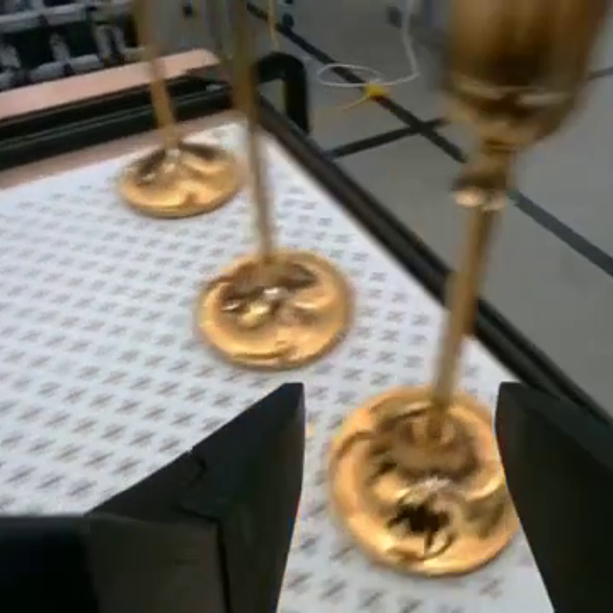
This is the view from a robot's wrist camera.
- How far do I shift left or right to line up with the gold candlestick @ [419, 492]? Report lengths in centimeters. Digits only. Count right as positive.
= 1.2
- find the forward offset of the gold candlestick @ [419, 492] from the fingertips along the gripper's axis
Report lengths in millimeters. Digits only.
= 41
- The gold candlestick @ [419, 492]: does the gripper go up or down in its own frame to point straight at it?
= down
